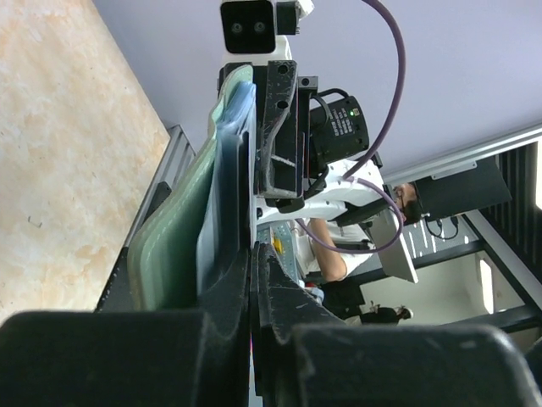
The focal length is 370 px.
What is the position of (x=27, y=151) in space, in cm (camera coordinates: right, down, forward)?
(-24.0, -5.1, 34.8)

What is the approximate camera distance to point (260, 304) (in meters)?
0.091

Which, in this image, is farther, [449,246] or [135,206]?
[449,246]

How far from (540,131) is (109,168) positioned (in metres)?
0.863

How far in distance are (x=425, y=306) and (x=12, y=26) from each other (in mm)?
4684

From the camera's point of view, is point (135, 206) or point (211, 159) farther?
point (135, 206)

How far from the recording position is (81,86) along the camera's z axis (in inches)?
18.72

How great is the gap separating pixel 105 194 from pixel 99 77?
19.6 centimetres

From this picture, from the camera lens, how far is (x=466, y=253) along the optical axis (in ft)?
14.415

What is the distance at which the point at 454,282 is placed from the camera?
4.353 meters

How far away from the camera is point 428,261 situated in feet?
14.821

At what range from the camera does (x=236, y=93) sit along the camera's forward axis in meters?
0.149

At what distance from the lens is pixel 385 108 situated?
77.3 centimetres

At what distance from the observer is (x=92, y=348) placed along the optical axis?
0.032 meters

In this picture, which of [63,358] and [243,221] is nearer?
[63,358]

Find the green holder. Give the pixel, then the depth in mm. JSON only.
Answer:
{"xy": [168, 229], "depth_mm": 93}

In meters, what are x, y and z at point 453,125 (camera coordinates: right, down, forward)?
(0.394, -0.168, 0.803)

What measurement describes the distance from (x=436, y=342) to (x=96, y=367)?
31 mm
